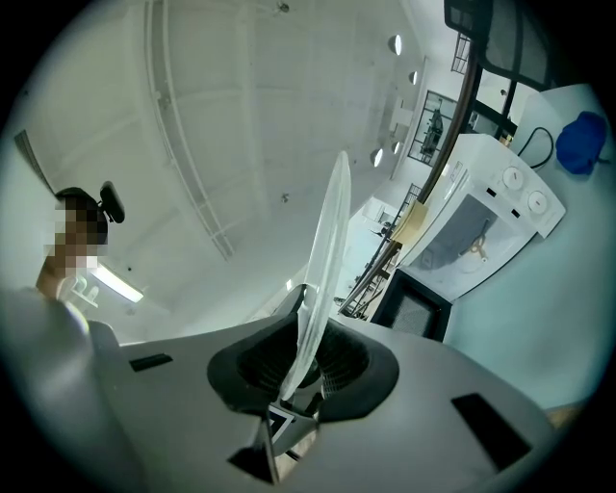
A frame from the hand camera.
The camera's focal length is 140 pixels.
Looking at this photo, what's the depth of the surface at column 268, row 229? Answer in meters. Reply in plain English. Measured from the camera, the surface at column 268, row 229 is 3.38 m away.
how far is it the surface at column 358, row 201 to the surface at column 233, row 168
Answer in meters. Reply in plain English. distance from the surface at column 358, row 201 to the surface at column 233, row 168 is roughly 3.72 m
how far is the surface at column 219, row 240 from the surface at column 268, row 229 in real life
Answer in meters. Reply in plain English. The distance separating the surface at column 268, row 229 and the surface at column 219, row 240 is roughly 1.14 m.
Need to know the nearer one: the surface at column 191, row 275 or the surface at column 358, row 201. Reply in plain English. Comparing the surface at column 191, row 275 and the surface at column 358, row 201, the smaller distance from the camera belongs to the surface at column 191, row 275.
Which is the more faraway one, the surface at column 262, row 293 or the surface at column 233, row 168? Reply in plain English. Between the surface at column 262, row 293 and the surface at column 233, row 168, the one lying at greater depth is the surface at column 262, row 293.
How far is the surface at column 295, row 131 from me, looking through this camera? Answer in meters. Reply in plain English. In camera coordinates, the surface at column 295, row 131 has a depth of 2.54 m.
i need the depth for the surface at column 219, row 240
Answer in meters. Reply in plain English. The surface at column 219, row 240 has a depth from the camera of 2.58 m.
